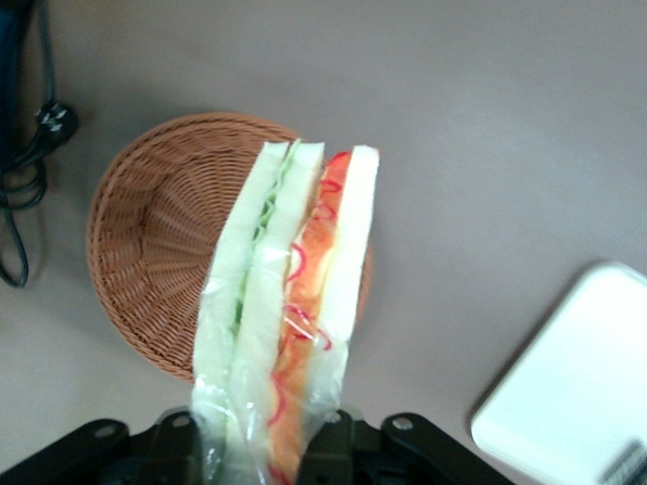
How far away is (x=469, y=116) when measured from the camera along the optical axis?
42.4 cm

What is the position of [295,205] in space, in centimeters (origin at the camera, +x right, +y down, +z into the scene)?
(-1.0, -1.3, 15.0)

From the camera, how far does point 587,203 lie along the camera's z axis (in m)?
0.437

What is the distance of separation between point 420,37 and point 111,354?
510mm

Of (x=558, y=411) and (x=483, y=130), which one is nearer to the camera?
(x=483, y=130)

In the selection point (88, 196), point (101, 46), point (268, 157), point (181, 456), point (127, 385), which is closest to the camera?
point (181, 456)

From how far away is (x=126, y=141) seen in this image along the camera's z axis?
1.491 feet

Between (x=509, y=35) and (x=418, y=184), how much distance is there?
16.4 centimetres

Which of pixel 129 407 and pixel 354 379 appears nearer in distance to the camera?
pixel 354 379

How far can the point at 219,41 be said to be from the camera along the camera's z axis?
0.423m

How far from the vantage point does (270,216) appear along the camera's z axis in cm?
14.4

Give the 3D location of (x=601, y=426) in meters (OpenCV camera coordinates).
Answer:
(0.329, 0.218, 0.497)

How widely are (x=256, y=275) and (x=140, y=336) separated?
38.9 centimetres

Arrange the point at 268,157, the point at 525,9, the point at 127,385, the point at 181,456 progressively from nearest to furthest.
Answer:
the point at 181,456
the point at 268,157
the point at 525,9
the point at 127,385

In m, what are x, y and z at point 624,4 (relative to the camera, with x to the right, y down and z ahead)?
(0.277, -0.219, 0.392)

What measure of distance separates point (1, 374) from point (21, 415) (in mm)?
62

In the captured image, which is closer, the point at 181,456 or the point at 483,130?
the point at 181,456

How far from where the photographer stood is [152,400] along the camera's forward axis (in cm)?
53.7

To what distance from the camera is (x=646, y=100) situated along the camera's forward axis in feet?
1.343

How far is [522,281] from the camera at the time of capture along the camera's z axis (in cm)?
46.2

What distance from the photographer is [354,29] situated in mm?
412

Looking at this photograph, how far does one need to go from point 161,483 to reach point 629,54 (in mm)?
506

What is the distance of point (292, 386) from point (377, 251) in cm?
36.1
